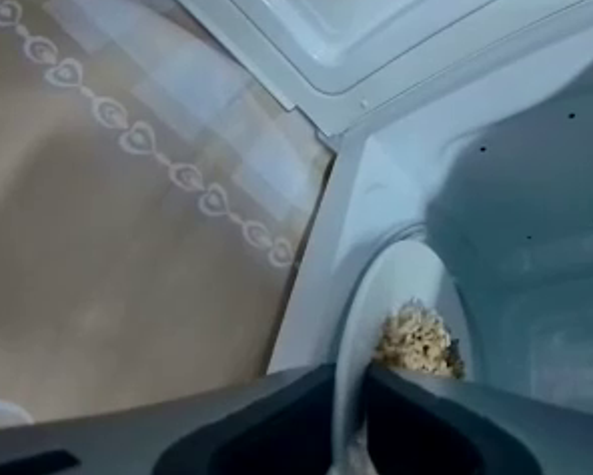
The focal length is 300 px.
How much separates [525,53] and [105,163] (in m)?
0.215

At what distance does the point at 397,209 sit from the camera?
0.192m

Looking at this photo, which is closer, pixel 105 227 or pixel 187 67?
pixel 105 227

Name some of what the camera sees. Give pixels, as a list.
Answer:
- white plate (385, 313)

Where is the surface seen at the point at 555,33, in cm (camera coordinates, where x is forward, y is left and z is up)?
(9.5, -12.3, 10.1)

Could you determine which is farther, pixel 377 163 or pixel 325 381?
pixel 377 163

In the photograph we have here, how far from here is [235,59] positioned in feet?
0.593

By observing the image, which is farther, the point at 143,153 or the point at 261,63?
the point at 261,63

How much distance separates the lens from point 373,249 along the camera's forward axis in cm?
16.7

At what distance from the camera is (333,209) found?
170 millimetres

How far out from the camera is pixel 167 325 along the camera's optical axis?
14.0 cm

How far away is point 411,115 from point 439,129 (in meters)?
0.020

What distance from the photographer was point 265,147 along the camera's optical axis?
0.187m

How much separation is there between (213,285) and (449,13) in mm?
185

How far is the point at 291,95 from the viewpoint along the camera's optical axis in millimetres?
192

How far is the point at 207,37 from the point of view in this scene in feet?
0.562

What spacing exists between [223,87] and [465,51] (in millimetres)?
142

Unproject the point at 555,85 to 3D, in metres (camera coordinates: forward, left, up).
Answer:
(0.112, -0.134, 0.081)
